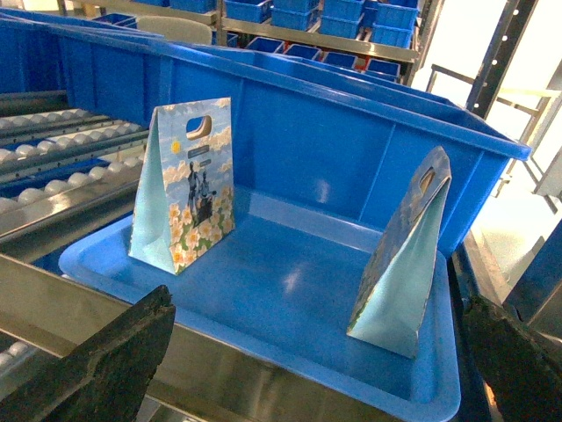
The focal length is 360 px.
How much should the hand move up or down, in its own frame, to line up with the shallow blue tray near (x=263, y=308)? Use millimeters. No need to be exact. 161 mm down
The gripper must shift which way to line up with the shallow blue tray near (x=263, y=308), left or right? left
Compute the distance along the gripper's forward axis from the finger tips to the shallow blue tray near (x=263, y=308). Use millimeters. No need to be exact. 162 mm
